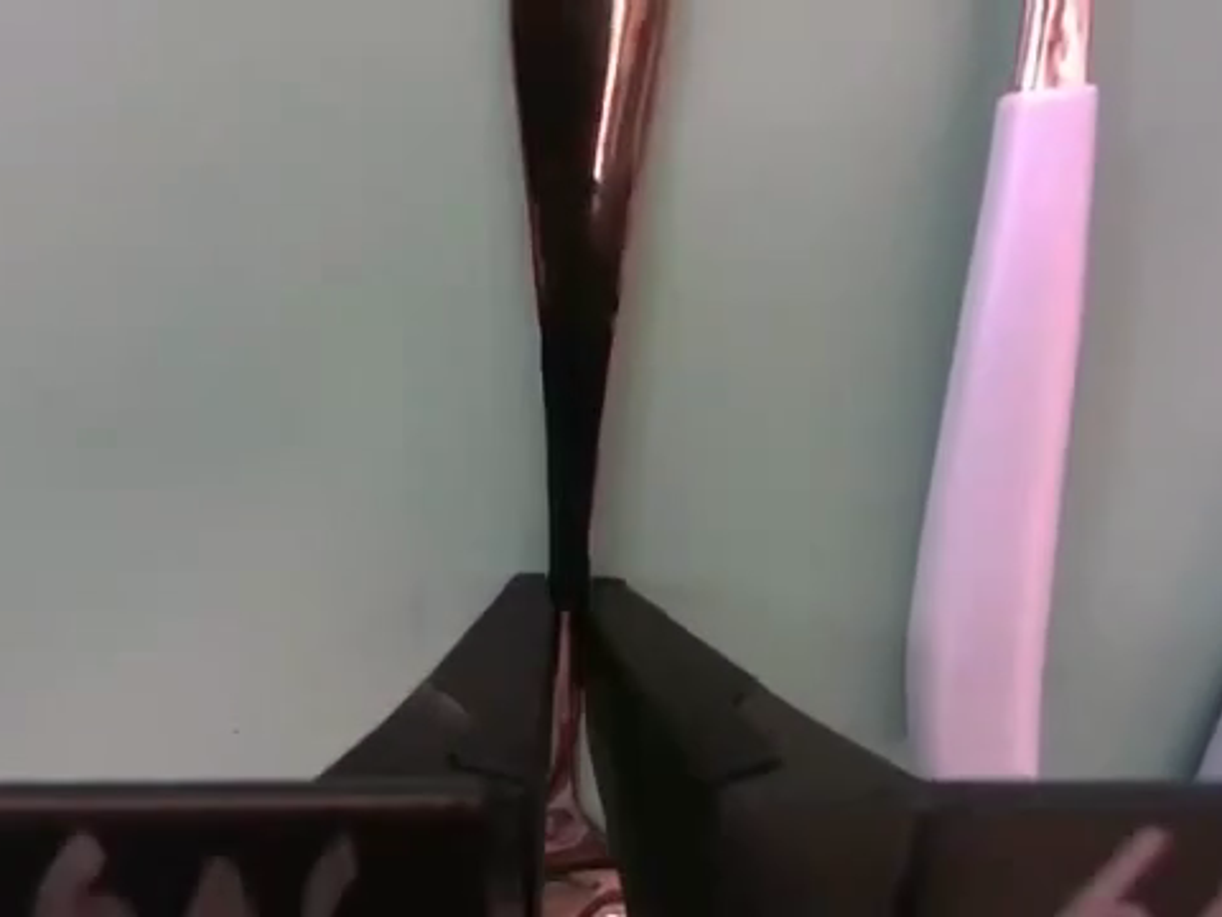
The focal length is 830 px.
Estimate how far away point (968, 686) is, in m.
0.10
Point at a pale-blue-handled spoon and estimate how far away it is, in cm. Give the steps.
Pixel: (994, 436)
Opposite edges: (948, 382), (1073, 395)
Size in pixels = sqrt((1073 - 948)**2 + (395 - 382)**2) = 126 px
Physical size ~ 1.2 cm
Distance = focal length * physical size / size in pixels = 830 * 1.2 / 126 = 7.9 cm
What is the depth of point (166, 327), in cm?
8.8
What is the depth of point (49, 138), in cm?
8.1
